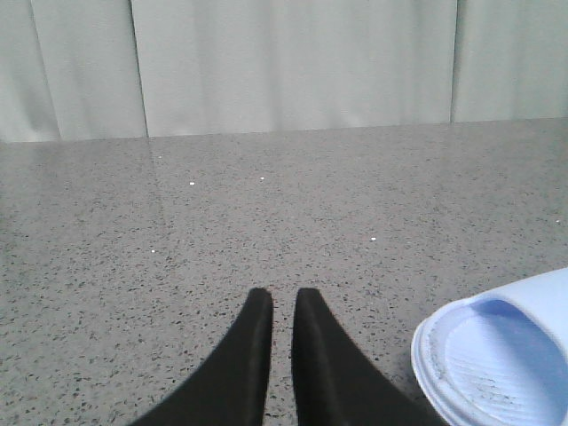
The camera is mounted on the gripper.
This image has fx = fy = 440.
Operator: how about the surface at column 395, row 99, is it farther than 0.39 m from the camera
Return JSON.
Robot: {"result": true}
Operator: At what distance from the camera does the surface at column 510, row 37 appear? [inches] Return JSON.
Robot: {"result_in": 23.9}
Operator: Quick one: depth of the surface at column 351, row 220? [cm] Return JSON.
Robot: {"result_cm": 36.1}
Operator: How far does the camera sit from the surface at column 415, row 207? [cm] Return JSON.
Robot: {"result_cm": 38.1}
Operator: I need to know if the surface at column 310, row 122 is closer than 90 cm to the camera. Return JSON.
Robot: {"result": true}
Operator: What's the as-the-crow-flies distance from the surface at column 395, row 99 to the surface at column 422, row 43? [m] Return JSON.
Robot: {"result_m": 0.081}
